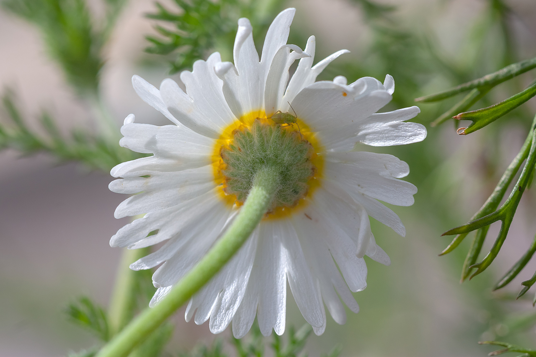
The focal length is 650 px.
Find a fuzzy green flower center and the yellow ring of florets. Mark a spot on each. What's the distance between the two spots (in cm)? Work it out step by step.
Fuzzy green flower center: pixel (268, 155), depth ≈ 9.2 cm
Yellow ring of florets: pixel (247, 125), depth ≈ 9.4 cm
Difference in the image plane ≈ 0.5 cm
Depth difference = 9.4 - 9.2 = 0.2 cm
Distance = √(difference in the image plane² + depth difference²) = √(0.5² + 0.2²) = 0.5 cm
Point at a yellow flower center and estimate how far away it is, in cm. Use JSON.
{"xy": [285, 132], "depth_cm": 9.2}
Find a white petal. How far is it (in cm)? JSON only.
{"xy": [321, 261], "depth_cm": 9.4}
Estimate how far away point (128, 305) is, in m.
0.12
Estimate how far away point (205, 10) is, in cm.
11.7
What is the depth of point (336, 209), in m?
0.09
